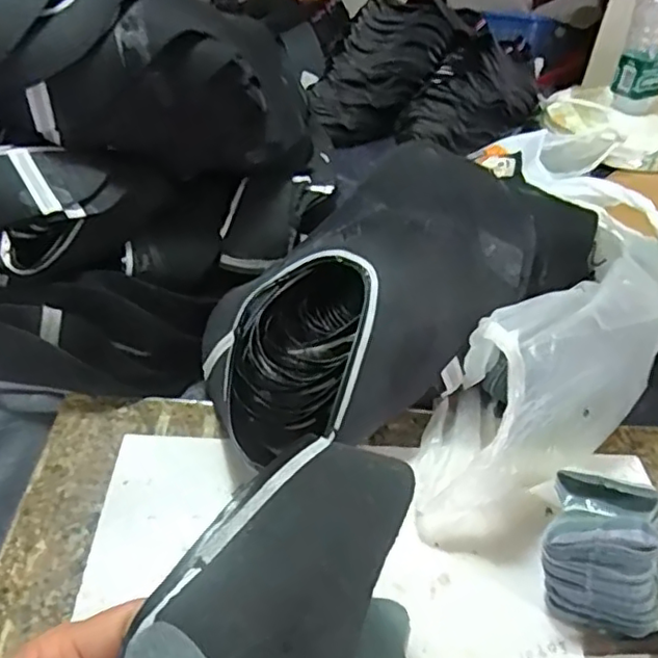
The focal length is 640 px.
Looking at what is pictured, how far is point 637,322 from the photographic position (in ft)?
1.513

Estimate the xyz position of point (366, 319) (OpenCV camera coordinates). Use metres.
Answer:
(0.026, -0.006, 0.440)

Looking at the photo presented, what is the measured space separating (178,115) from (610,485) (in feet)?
1.506

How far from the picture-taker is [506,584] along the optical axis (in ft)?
1.304

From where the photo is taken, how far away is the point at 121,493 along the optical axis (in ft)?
1.414

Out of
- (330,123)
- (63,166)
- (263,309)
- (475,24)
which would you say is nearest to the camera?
(263,309)

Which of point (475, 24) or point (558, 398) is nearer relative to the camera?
point (558, 398)

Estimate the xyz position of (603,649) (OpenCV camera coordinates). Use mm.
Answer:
(161, 188, 362)

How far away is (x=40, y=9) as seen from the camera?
0.515 meters

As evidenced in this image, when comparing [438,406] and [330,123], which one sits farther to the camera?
[330,123]

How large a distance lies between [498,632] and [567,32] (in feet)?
7.762

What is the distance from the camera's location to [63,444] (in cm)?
45.7

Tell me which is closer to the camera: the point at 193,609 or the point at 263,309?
the point at 193,609

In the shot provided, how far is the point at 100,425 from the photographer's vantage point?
0.471m

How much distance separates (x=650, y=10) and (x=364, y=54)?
1.274 feet

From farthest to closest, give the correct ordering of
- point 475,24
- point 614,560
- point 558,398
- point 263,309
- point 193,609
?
point 475,24 → point 263,309 → point 558,398 → point 614,560 → point 193,609

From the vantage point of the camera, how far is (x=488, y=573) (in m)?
0.403

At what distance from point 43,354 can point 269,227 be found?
0.257 m

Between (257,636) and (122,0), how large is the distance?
517 mm

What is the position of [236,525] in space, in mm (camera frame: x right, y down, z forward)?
(-34, 72, 228)

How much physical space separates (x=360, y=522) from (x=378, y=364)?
0.202 m

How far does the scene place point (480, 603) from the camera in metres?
0.385

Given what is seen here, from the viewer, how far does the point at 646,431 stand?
0.508m
